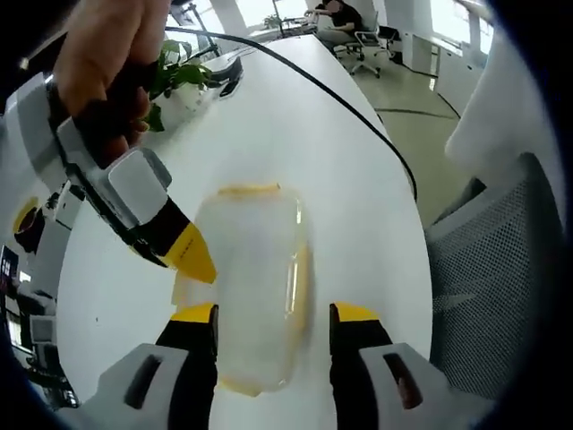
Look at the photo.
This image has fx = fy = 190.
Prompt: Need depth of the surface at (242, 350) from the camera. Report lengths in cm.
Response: The camera is 17.2 cm from the surface at (242, 350).

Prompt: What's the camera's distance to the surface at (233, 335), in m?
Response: I'd say 0.183 m.

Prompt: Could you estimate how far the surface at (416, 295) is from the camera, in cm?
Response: The camera is 15.6 cm from the surface at (416, 295).

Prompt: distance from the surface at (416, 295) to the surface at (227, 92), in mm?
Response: I'd say 654 mm.

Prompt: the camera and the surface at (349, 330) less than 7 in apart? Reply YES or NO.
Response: YES.

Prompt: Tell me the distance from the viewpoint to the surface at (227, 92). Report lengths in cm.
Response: About 48.2 cm.

